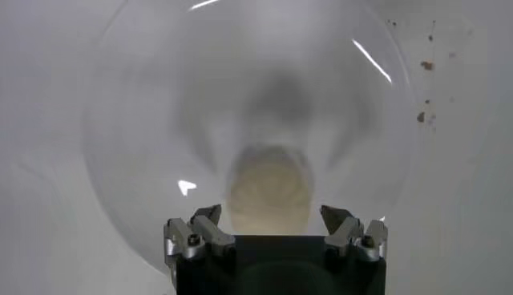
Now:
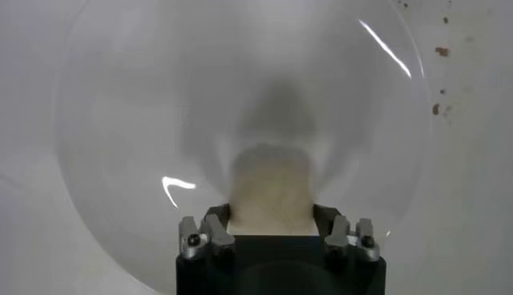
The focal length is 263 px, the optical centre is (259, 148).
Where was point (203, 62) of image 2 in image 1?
[213, 70]
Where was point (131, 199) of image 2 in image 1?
[144, 190]
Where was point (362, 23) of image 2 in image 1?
[354, 41]
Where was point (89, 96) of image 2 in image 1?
[112, 97]
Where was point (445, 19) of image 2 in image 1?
[430, 37]
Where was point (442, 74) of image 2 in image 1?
[427, 85]
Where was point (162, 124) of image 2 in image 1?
[174, 124]
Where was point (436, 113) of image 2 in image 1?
[421, 121]
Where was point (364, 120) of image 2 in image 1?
[356, 125]
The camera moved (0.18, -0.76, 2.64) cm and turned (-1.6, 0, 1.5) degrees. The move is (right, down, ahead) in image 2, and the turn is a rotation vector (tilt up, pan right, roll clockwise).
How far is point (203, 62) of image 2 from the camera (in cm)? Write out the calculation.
In image 1: (213, 70)
Lens distortion: small
With the camera's turn undone = (213, 70) rotated by (1.6, 0, -1.5) degrees = (210, 63)
Parallax in x = 210 - 203 = 7 px, too small to triangulate
Depth by eye ~ 22.8 cm
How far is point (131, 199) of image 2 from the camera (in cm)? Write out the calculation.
In image 1: (144, 190)
Lens distortion: small
With the camera's turn undone = (144, 190) rotated by (1.6, 0, -1.5) degrees = (146, 185)
Parallax in x = 146 - 131 = 15 px
Pixels from centre = 146 - 259 = -113 px
Depth = (focal length * move right - pixels from centre * move ahead) / parallax = (263 * 0.18 - (-113) * 2.64) / 15 = (47.34 - (-298.32)) / 15 = 345.66 / 15 = 23.0 cm
